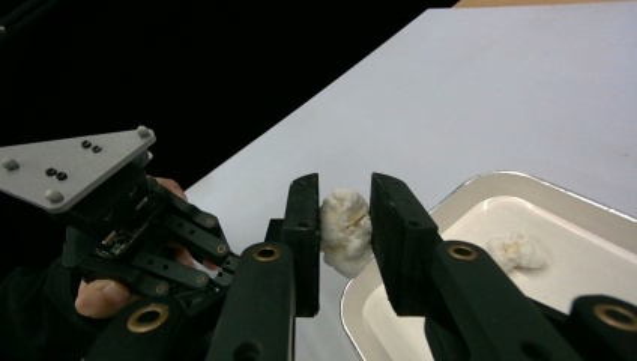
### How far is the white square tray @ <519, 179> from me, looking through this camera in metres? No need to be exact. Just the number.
0.21

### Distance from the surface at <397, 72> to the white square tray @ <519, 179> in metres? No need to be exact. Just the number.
0.27

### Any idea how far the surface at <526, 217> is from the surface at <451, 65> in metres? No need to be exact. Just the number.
0.24

